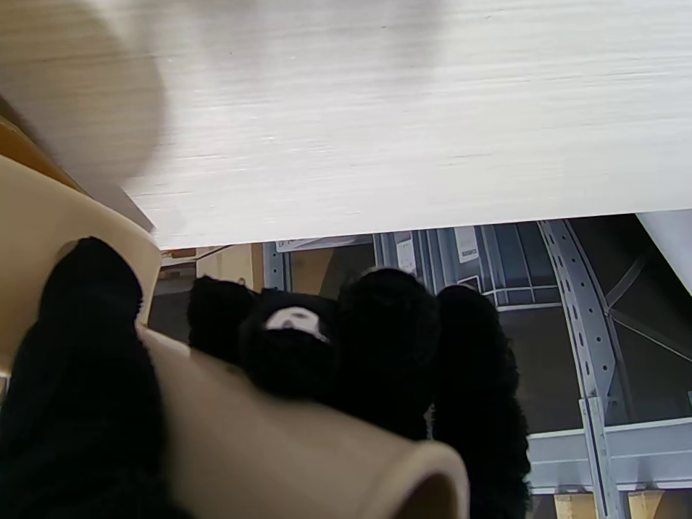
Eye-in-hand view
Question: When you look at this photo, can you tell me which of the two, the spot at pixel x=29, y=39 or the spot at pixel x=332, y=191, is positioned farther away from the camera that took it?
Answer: The spot at pixel x=332, y=191.

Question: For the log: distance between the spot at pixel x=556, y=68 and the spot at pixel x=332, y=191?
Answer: 129 mm.

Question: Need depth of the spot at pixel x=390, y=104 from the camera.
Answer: 185 mm.

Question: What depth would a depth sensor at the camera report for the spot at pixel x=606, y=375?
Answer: 435 mm.

